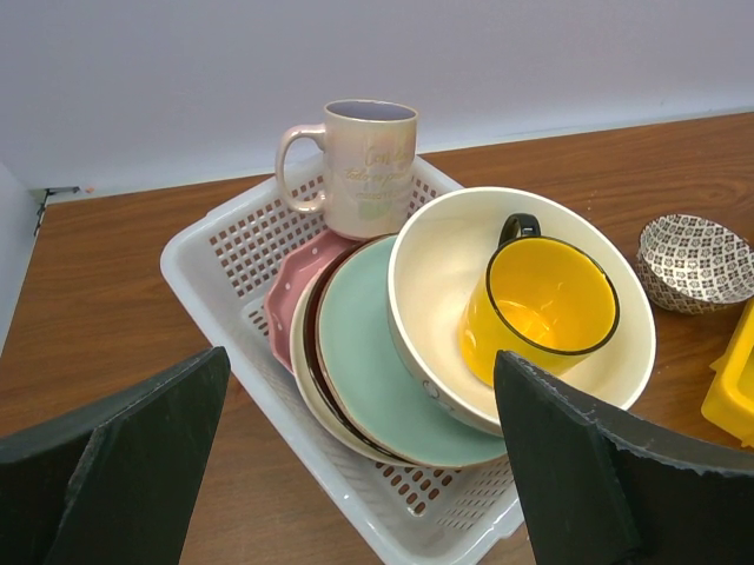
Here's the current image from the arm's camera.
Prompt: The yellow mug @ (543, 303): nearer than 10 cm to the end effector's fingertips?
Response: nope

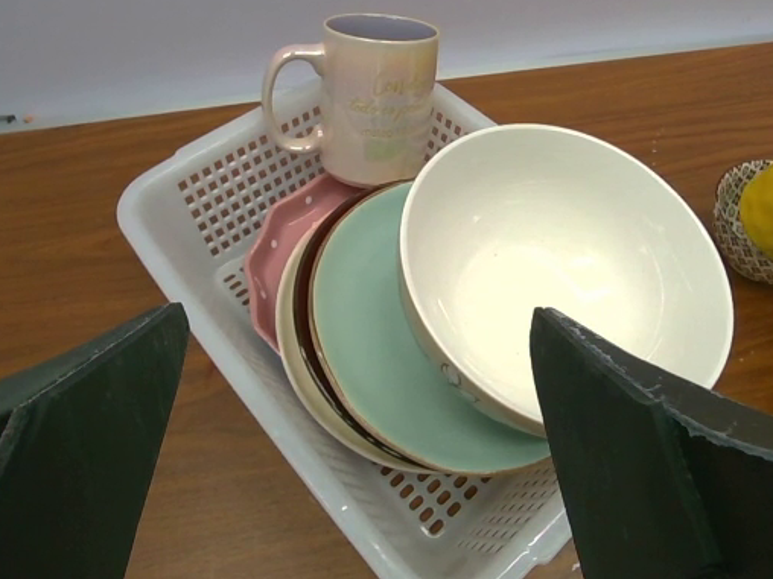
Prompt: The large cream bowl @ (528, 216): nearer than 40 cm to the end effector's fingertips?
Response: yep

